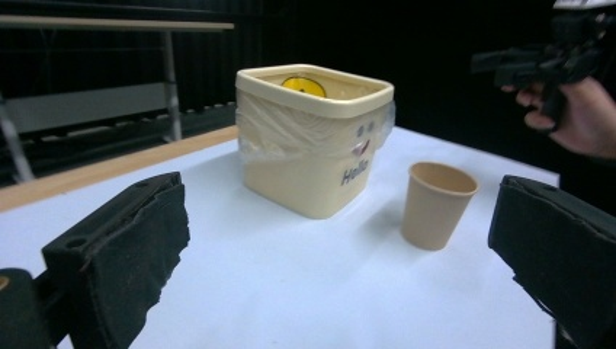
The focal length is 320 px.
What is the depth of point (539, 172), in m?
0.605
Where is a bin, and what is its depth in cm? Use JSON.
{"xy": [313, 137], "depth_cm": 34.0}
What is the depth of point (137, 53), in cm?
196.9
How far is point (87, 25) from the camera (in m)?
1.152
